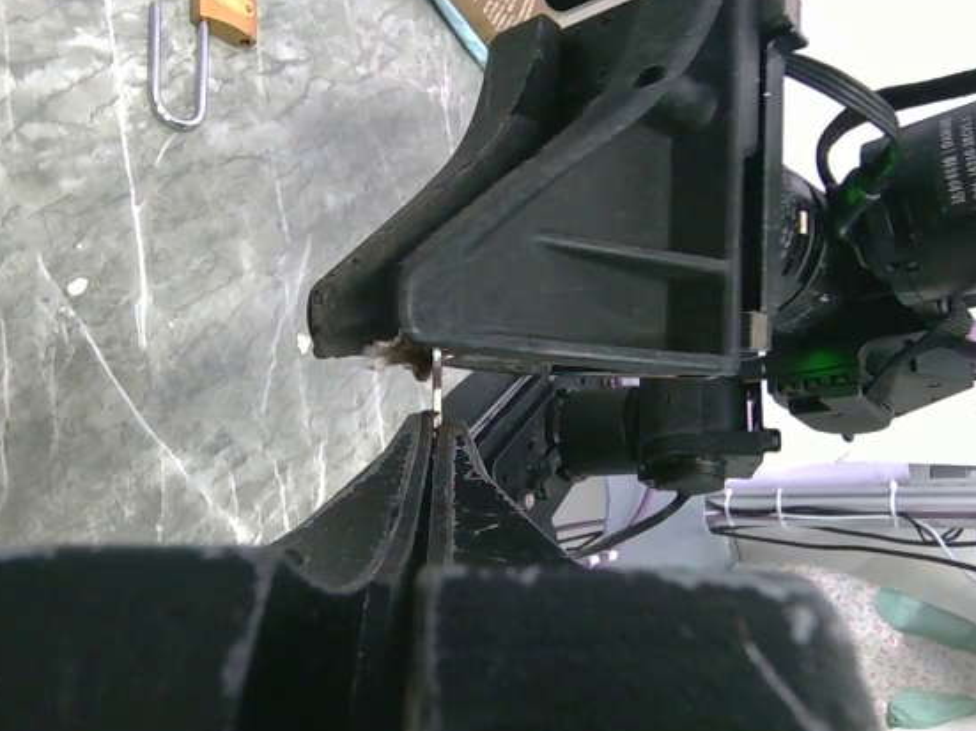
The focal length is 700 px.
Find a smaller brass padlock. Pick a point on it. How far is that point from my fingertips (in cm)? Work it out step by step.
Where the fingertips would meet: at (439, 433), depth ≈ 14.9 cm
Smaller brass padlock: at (224, 2), depth ≈ 31.0 cm
Ahead = object depth - fingertip depth = 31.0 - 14.9 = 16.1 cm
Right of the fingertips ≈ -10.4 cm
Down from the fingertips ≈ -17.5 cm
Distance = √(ahead² + right² + down²) = √(16.1² + (-10.4)² + (-17.5)²) = 26.0 cm
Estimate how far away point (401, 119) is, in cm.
42.2
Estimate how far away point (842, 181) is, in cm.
21.3
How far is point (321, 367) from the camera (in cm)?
34.3
